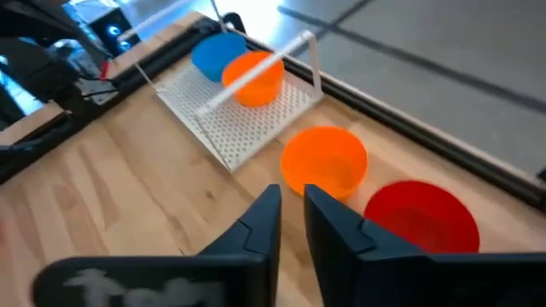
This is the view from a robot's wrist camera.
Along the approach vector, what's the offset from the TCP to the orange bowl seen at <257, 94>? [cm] around 40.9 centimeters
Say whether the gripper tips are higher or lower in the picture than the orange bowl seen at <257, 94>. lower
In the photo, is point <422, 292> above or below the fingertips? below
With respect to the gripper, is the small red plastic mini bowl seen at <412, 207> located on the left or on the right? right
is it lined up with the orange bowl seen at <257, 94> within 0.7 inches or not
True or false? false
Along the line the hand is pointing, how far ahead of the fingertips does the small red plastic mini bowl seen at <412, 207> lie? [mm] around 209 millimeters
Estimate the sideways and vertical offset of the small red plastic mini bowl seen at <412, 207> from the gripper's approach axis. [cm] right 16.9 centimeters, down 13.4 centimeters
